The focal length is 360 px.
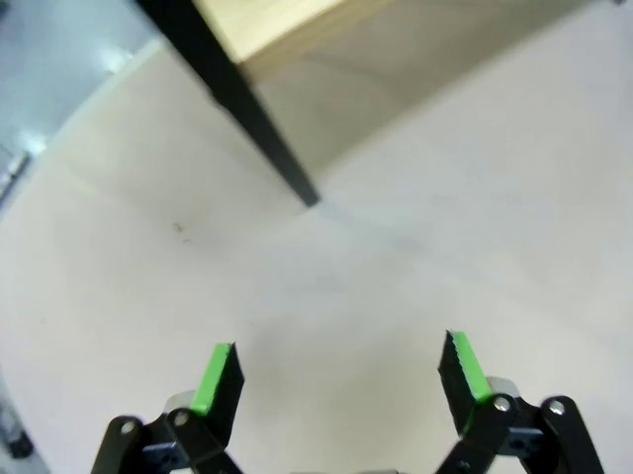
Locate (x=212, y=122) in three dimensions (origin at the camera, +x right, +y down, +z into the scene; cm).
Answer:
(-8.2, -9.3, 25.9)

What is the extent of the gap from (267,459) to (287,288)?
13.0 centimetres

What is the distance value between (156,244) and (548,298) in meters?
0.290

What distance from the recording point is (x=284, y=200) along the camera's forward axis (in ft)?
0.805

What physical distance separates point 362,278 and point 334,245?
0.029 meters

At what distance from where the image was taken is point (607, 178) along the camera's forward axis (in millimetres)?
214

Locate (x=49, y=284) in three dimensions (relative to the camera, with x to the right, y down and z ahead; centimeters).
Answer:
(-24.9, 4.0, 26.7)

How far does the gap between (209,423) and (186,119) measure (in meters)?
0.240

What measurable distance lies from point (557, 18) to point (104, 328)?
487mm

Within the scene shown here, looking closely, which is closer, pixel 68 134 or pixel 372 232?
pixel 372 232

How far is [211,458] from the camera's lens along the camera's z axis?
74mm

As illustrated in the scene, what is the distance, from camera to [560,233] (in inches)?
8.54

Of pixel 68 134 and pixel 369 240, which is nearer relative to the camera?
pixel 369 240

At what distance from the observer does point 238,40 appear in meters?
0.089

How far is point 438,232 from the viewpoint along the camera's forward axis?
0.753 ft

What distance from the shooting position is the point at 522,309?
21.6 cm

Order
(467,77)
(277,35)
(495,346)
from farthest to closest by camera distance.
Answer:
(467,77), (495,346), (277,35)

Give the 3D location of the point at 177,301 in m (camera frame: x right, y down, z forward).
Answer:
(-0.103, 0.044, 0.248)

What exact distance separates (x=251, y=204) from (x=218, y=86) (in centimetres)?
16.0

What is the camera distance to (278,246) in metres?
0.243

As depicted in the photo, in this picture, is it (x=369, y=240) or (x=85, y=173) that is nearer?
(x=369, y=240)

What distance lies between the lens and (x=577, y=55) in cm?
22.5

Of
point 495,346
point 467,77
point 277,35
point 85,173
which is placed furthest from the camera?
point 85,173
